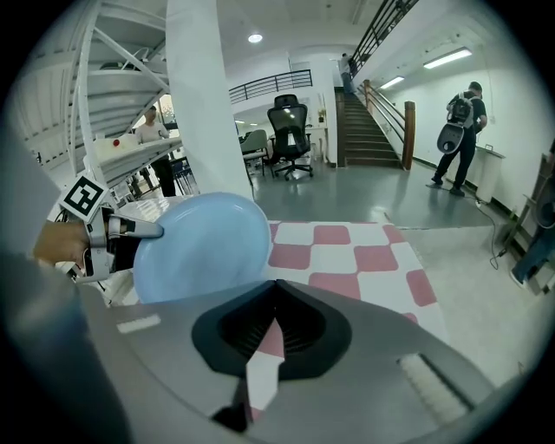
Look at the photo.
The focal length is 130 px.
Question: How far is the staircase at 368,131 located from the office chair at 290,121? Report lengths in metres.
Answer: 2.27 m.

Question: How far is point 369,183 located from point 364,136? Report lengths in metres.
Answer: 1.76 m.

Question: How far is point 385,306 located from point 345,245? Report lengths in metres.
Answer: 0.14 m.

Question: How far is point 335,217 located from point 317,179? Report lengths in metres.
Answer: 0.95 m.

